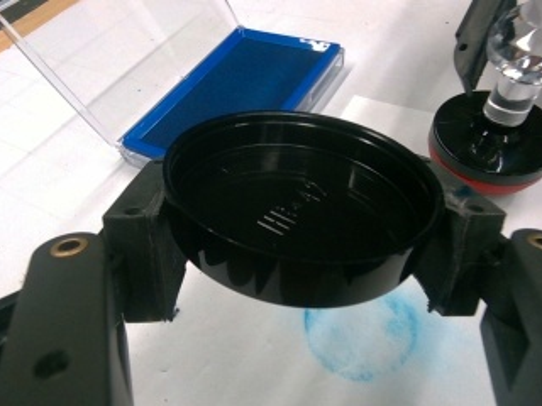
Operator: Please report the distance between the lens and the spot at (436, 85).
Robot: 23.3 cm
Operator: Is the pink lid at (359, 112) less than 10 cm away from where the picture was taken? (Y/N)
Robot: I don't see a pink lid.
